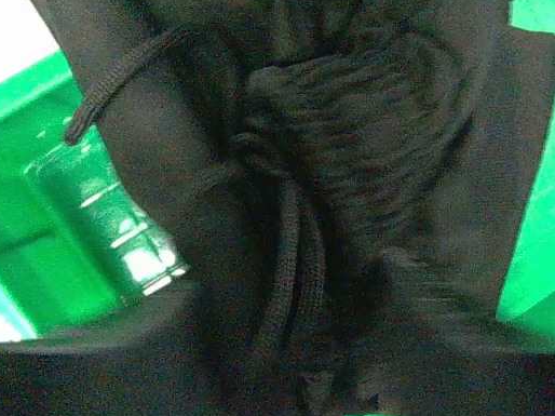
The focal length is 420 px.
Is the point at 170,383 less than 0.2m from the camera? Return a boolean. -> true
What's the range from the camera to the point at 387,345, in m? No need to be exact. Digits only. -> 0.12
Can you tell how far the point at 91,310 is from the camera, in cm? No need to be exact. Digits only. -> 20
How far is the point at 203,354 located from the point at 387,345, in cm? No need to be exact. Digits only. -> 5
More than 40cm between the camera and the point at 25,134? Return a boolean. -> false
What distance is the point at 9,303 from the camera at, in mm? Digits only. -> 159
